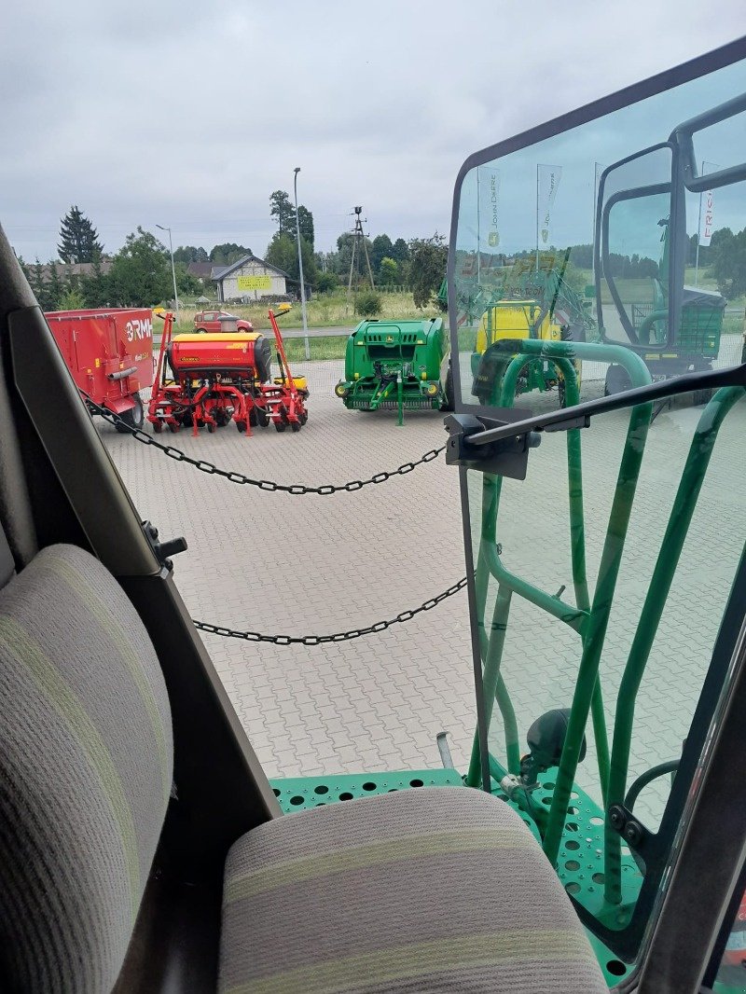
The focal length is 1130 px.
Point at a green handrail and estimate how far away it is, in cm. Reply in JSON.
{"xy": [578, 558], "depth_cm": 218.5}
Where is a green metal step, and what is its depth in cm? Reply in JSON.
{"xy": [355, 785], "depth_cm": 279.5}
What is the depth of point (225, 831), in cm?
228.8
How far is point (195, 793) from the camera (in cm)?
227.7
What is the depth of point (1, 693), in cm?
170.4
